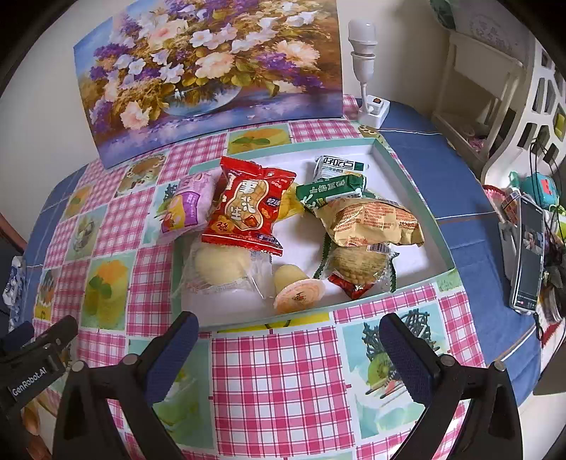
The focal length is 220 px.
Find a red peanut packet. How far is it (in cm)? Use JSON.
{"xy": [244, 216], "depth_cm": 17.4}
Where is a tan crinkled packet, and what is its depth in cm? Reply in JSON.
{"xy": [352, 221], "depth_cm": 17.6}
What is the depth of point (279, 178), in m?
0.185
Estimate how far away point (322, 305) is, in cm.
20.3
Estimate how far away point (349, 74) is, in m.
0.382
